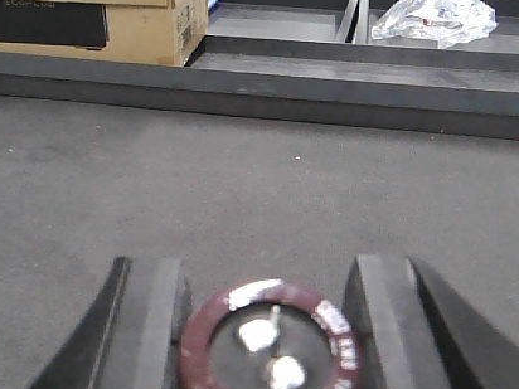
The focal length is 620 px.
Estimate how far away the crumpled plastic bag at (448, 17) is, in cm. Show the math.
Physical size ≈ 26.9 cm
Opposite edges: (384, 13), (496, 21)
Size in the image = √((496 - 384)² + (21 - 13)²) = 112 px
Depth = focal length · physical size / size in the image = 620 · 26.9 / 112 = 148.9 cm
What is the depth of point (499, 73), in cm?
112.1
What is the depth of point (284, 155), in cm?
88.9
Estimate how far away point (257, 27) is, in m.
1.561
